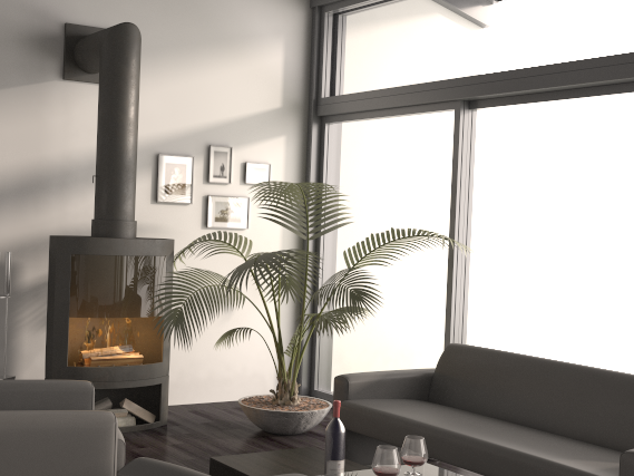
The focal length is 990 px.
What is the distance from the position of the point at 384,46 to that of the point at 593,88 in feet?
9.21

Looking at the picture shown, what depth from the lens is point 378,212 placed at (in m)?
8.25

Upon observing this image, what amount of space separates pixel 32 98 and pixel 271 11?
6.69ft

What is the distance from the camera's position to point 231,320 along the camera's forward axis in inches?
295

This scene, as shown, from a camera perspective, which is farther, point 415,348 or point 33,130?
point 415,348

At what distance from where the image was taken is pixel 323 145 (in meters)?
7.74

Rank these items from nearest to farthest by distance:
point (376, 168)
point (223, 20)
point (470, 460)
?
1. point (470, 460)
2. point (223, 20)
3. point (376, 168)

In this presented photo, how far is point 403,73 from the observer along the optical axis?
836 centimetres

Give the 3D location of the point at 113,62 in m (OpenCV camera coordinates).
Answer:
(-1.29, -1.11, 6.20)

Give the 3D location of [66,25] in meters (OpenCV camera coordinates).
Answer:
(-1.70, -1.45, 6.63)

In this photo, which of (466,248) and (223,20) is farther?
(223,20)

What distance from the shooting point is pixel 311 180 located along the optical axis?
305 inches

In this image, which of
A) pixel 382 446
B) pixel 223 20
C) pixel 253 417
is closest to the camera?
pixel 382 446

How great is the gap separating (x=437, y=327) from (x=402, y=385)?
3011 millimetres

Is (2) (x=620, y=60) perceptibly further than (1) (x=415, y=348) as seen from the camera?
No

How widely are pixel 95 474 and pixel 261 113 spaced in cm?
402

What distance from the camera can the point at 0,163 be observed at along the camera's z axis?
253 inches

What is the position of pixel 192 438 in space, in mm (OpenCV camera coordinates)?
(-785, 1260, 6160)

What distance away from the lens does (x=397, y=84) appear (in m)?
8.32

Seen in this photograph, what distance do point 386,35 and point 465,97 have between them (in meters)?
2.04

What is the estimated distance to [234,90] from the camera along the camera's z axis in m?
7.43

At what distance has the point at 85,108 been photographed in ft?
22.1

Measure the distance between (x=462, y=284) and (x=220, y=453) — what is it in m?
1.96
